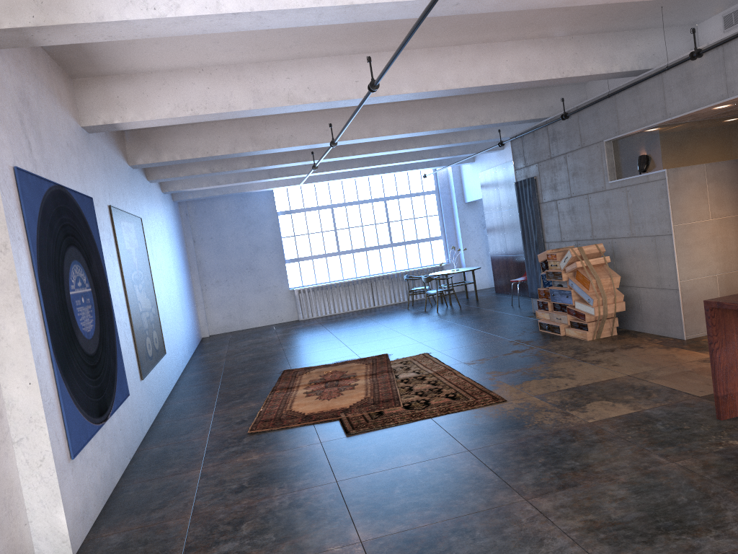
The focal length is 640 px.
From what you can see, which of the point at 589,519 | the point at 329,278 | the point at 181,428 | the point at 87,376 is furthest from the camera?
the point at 329,278

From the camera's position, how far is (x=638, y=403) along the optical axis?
5778 millimetres

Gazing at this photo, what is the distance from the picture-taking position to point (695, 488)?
3.95m

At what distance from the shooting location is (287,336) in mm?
14315

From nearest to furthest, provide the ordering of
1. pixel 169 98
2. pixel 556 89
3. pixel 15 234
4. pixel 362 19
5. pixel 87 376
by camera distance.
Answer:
1. pixel 15 234
2. pixel 362 19
3. pixel 87 376
4. pixel 169 98
5. pixel 556 89

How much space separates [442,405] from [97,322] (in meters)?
3.48

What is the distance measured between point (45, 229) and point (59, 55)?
2.11 meters

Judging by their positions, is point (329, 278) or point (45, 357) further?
point (329, 278)

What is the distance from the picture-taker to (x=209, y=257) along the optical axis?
666 inches

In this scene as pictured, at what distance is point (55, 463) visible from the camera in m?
4.28

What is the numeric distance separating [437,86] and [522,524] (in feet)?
17.7

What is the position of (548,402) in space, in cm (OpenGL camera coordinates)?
(148, -109, -623)

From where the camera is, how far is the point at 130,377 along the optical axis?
23.3ft

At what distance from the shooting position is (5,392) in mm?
4180

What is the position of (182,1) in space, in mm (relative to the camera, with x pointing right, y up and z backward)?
(-1415, 1918, -4226)

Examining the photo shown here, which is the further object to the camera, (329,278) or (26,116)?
(329,278)

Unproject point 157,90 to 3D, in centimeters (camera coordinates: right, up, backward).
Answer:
(-259, 217, -691)

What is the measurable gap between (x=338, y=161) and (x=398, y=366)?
652 cm

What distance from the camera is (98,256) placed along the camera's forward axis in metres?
6.49

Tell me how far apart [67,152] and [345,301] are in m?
11.8

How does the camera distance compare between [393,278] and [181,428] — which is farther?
[393,278]

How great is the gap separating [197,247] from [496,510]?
46.9ft

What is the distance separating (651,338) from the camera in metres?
8.39
